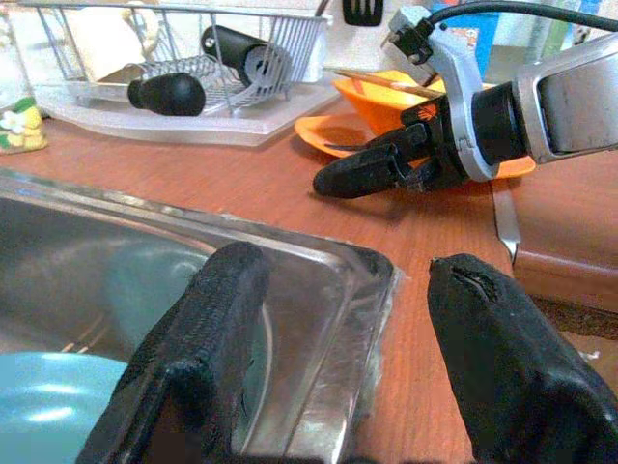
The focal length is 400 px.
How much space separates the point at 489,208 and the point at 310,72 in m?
0.42

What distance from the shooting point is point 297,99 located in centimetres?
59.5

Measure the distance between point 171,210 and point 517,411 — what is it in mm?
250

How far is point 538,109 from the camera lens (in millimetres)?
210

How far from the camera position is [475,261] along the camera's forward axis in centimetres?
8.9

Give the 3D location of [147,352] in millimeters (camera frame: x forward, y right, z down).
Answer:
(64, -27, 20)

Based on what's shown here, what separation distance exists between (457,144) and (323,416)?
0.17 meters

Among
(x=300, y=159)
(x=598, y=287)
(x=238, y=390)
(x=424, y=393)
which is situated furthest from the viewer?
(x=300, y=159)

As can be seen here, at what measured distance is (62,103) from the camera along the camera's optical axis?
0.44 m

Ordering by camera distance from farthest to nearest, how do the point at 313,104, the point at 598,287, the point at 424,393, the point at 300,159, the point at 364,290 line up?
the point at 313,104, the point at 300,159, the point at 598,287, the point at 364,290, the point at 424,393

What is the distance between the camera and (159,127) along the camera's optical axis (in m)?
0.39

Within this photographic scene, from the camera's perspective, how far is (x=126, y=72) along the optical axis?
0.47 meters

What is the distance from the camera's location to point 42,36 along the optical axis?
47.1 centimetres

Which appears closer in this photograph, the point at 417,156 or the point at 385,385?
the point at 385,385

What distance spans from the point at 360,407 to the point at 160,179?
0.25m

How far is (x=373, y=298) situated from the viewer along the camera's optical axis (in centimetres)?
19.5

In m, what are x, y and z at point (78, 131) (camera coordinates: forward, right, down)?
(0.428, -0.258, -0.111)

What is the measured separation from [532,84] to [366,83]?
17.3 cm

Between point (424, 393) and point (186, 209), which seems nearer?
point (424, 393)

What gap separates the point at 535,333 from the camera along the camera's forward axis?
6.5cm

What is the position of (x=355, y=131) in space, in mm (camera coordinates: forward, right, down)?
(408, 46, -105)

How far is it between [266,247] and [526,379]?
181 millimetres

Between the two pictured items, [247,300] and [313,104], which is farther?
[313,104]
